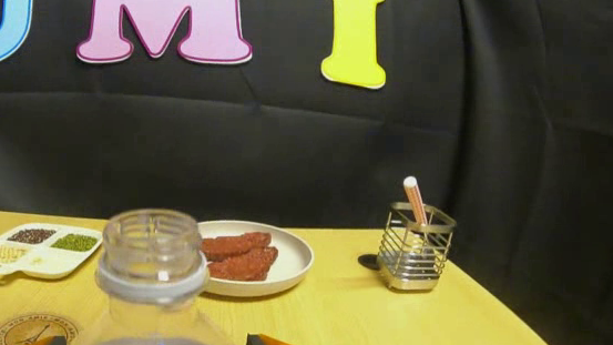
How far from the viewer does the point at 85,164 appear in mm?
588

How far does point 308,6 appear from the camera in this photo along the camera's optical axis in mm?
682

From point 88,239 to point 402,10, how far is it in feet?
2.741

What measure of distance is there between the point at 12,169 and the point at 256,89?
51.9 cm

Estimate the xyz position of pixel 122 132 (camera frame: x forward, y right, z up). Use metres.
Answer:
(0.603, -0.332, 0.090)

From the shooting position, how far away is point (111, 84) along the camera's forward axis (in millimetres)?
581

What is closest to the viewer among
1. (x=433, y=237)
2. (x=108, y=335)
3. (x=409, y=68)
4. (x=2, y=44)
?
(x=108, y=335)

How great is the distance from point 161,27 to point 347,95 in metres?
0.394

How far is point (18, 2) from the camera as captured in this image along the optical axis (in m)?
0.483

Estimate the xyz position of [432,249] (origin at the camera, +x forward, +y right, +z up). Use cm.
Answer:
(42.8, 16.5, -10.1)

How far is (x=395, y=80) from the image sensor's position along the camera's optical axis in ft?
2.521

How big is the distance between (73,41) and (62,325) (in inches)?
23.10

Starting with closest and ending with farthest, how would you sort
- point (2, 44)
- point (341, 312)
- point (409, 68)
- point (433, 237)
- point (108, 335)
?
point (108, 335) < point (341, 312) < point (433, 237) < point (2, 44) < point (409, 68)

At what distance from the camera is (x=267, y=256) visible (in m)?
0.448

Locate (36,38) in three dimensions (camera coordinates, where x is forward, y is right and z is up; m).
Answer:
(0.513, -0.485, 0.320)

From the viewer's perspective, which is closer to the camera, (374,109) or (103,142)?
(103,142)

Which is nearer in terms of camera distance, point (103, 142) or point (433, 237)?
point (433, 237)

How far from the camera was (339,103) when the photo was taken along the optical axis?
73.2 centimetres

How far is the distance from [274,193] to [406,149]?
0.324 metres

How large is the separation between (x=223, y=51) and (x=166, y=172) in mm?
287

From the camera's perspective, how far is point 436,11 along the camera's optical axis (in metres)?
0.793

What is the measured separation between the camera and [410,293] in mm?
433

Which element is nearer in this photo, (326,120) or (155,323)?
(155,323)
